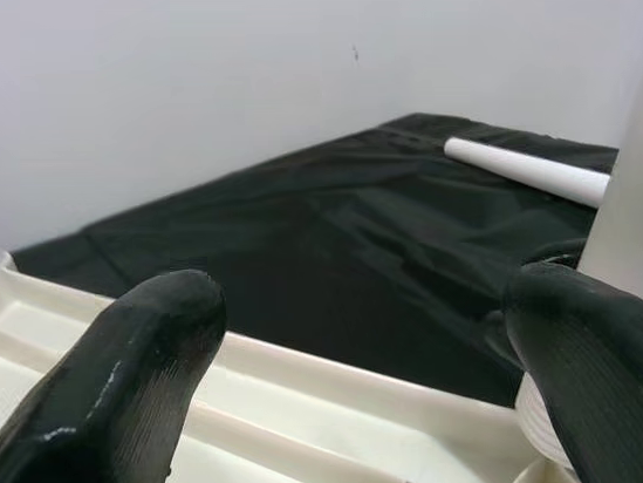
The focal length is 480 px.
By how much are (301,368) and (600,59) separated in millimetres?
877

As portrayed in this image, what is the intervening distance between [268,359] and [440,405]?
0.298ft

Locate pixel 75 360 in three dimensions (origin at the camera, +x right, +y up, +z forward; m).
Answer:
(-0.034, -0.016, 0.062)

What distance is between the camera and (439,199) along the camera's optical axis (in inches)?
17.57

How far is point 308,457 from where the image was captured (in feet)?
0.652

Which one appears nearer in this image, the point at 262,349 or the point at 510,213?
the point at 262,349

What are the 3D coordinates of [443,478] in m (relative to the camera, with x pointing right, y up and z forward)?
(0.049, -0.096, 0.182)

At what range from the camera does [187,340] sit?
77mm

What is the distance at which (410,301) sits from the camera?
0.310 m

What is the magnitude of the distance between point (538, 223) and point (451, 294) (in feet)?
0.453

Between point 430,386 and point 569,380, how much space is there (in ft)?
0.565

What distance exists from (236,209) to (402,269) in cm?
19.2

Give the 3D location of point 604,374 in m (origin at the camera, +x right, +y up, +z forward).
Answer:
(0.042, -0.020, 0.067)

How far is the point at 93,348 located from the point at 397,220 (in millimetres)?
363

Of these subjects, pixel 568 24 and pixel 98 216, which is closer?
pixel 98 216

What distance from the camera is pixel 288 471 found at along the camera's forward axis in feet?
0.645

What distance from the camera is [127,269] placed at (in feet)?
1.259

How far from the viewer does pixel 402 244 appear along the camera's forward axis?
37.6 centimetres

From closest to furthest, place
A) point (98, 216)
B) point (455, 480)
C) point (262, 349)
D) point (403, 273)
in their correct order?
point (455, 480) → point (262, 349) → point (403, 273) → point (98, 216)

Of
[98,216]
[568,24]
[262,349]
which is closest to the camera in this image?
[262,349]

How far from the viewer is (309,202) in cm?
45.8

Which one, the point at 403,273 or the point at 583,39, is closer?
the point at 403,273

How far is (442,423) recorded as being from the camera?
20.0 centimetres
